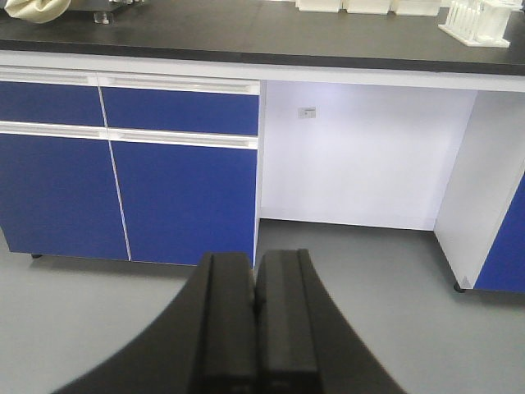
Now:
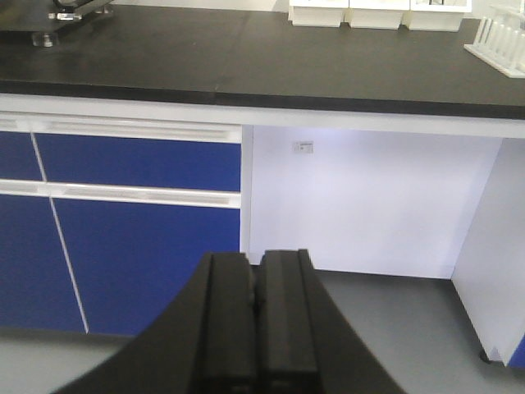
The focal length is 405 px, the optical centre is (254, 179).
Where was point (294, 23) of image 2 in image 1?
[301, 9]
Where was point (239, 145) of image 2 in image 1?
[257, 97]
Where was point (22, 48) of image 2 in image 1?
[88, 24]
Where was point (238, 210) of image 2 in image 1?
[255, 151]
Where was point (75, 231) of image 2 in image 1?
[126, 170]
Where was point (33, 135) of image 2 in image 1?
[99, 88]
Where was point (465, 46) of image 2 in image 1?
[439, 25]
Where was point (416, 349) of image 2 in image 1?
[400, 280]
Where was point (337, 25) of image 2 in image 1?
[336, 10]
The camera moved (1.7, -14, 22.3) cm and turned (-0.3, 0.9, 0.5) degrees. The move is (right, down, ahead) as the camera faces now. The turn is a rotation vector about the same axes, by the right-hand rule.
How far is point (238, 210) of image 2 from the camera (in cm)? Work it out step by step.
In image 1: (255, 151)
Lens distortion: small
Corrected for the turn = (255, 151) rotated by (0.3, -0.9, -0.5) degrees = (248, 149)
Parallax in y = 149 - 210 = -61 px
Pixels from centre = 149 - 179 = -30 px
Depth = (focal length * move down - pixels from centre * move ahead) / parallax = (405 * (-14) - (-30) * 22.3) / (-61) = (-5670 - (-669)) / (-61) = -5001 / (-61) = 82.0 cm
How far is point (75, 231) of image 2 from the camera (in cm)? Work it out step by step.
In image 1: (126, 170)
Lens distortion: small
Corrected for the turn = (126, 170) rotated by (0.3, -0.9, -0.5) degrees = (119, 169)
Parallax in y = 169 - 231 = -62 px
Pixels from centre = 169 - 179 = -10 px
Depth = (focal length * move down - pixels from centre * move ahead) / parallax = (405 * (-14) - (-10) * 22.3) / (-62) = (-5670 - (-223)) / (-62) = -5447 / (-62) = 87.9 cm
